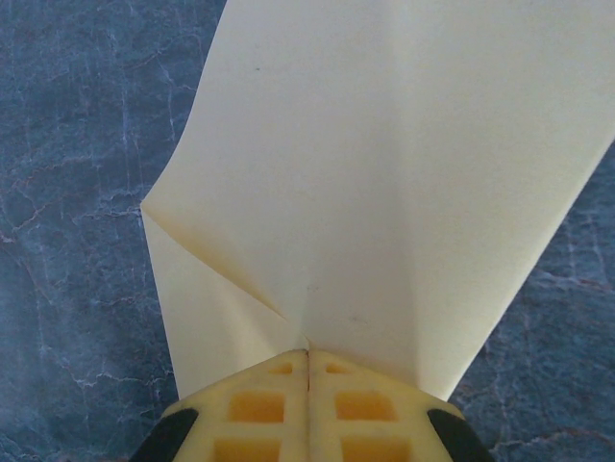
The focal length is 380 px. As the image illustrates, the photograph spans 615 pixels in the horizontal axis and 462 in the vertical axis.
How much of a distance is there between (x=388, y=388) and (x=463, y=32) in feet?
0.24

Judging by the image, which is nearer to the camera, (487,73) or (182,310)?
(487,73)

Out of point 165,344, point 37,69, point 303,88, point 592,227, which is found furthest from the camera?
point 37,69

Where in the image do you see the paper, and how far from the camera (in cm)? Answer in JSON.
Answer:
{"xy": [384, 173], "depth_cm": 8.6}

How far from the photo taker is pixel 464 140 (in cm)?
7.9

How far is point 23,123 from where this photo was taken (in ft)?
0.49

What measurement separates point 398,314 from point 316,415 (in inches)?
1.26

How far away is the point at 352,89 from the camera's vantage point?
89mm

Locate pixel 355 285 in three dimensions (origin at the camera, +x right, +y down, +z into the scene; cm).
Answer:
(1.0, 1.4, 8.9)

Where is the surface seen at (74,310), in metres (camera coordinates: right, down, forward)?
(-0.088, 0.031, 0.138)

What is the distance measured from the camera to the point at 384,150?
0.282 ft

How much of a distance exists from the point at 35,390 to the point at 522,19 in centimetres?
20.2

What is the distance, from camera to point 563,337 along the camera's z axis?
0.07m

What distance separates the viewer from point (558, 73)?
7.2cm

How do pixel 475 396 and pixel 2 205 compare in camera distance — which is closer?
pixel 475 396

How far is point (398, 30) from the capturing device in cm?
8.4

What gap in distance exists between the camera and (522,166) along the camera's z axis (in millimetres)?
75

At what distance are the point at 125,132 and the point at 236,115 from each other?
0.153 ft
